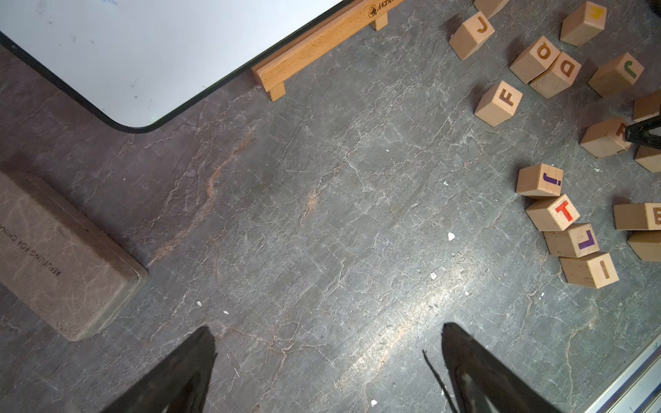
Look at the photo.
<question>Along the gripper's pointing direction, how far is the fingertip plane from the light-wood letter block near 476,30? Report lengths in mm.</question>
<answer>Still 265 mm.</answer>
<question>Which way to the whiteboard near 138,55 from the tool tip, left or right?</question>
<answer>My answer: left.</answer>
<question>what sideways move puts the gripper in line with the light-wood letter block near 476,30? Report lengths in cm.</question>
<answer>It comes to 17.3 cm right.</answer>
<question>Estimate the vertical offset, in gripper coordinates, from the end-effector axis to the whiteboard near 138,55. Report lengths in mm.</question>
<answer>Move the gripper 103 mm up.</answer>
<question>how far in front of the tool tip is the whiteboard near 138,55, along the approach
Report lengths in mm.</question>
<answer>Roughly 136 mm ahead of the tips.</answer>
